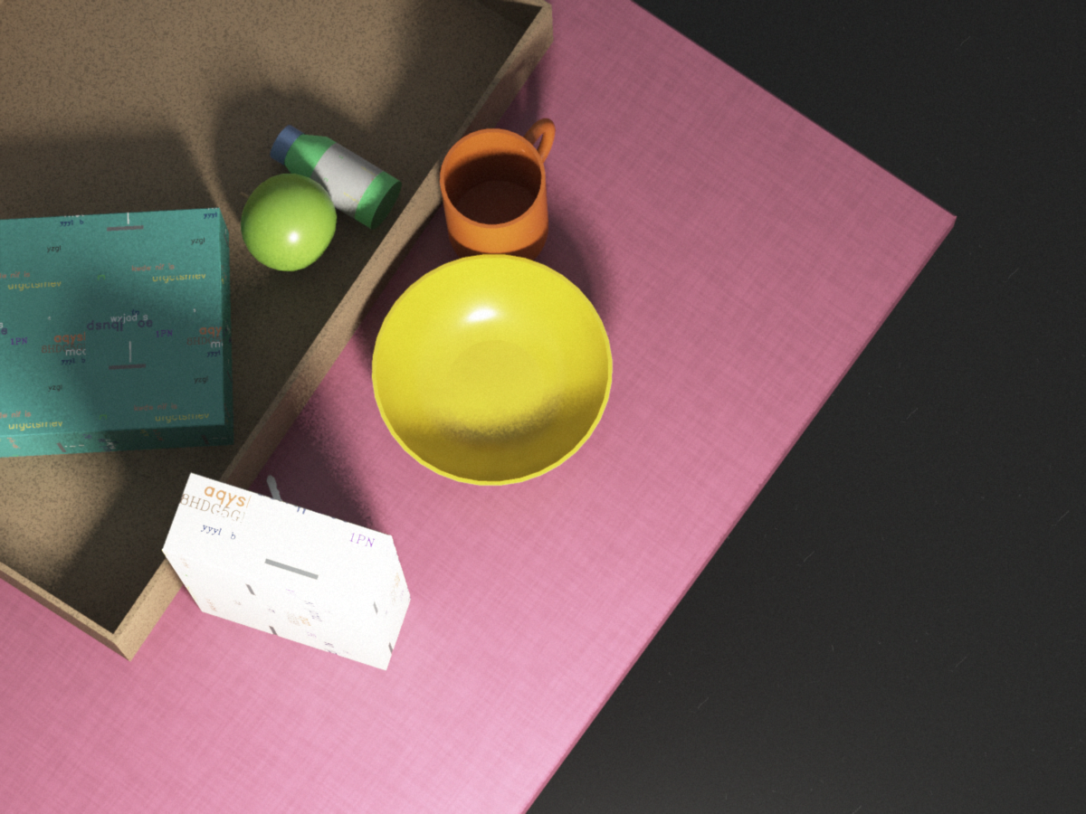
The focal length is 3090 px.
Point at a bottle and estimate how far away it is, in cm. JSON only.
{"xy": [339, 175], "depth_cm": 241.1}
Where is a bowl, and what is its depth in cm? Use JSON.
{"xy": [491, 370], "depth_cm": 241.1}
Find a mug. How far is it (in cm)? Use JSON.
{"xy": [498, 192], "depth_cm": 244.9}
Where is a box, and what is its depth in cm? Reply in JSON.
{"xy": [289, 571], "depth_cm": 215.2}
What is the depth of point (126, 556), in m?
2.380
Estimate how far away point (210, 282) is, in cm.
237.0
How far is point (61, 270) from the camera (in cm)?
237.6
